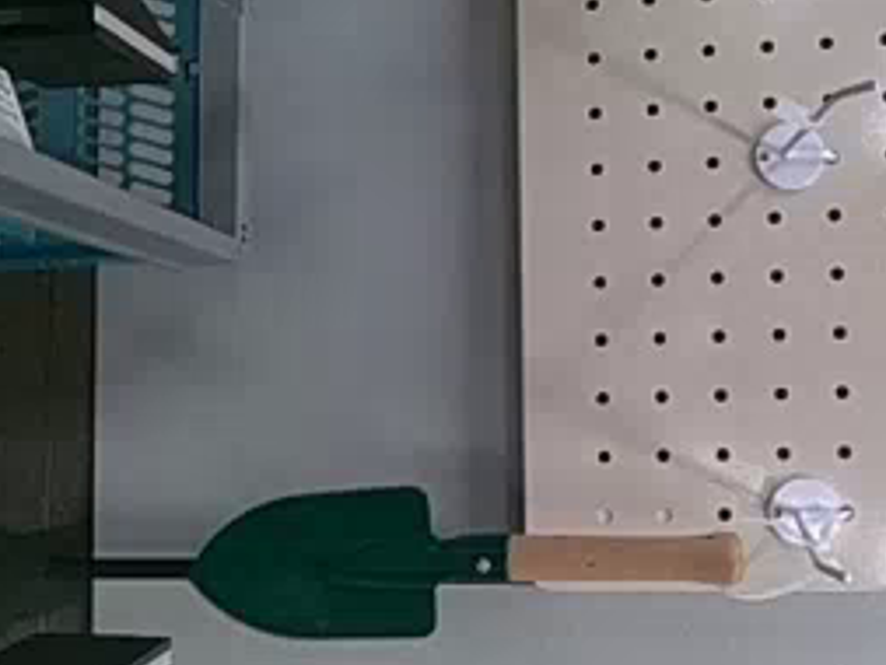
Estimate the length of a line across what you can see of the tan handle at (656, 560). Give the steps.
Real size ≈ 8.8 cm
Endpoints: (509, 560), (744, 560)
Size in the image = 744 - 509 = 235 px
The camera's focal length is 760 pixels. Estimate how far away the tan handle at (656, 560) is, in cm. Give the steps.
Distance = focal length * real size / size in the image = 760 * 8.8 / 235 = 28.5 cm
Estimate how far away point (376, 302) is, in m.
0.42
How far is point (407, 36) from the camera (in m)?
0.43
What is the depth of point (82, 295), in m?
0.43
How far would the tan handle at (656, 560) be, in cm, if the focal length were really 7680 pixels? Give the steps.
Distance = focal length * real size / size in the image = 7680 * 8.8 / 235 = 287.6 cm
